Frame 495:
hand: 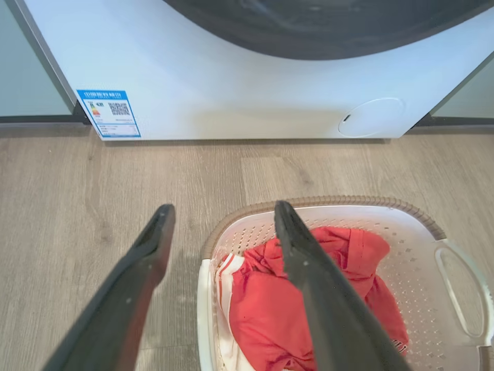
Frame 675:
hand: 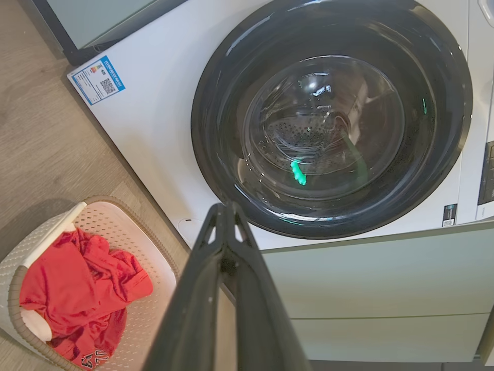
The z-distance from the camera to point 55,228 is 308 mm.
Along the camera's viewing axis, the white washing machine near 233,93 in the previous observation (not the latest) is 366 mm out.
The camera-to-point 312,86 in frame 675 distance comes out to 444 mm.
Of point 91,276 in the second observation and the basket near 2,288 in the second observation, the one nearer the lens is the basket near 2,288 in the second observation.
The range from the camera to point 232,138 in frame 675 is 503 mm.
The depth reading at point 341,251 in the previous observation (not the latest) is 357 mm.
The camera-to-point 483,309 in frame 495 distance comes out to 263 mm.
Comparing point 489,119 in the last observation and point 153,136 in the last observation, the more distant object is point 153,136 in the last observation.
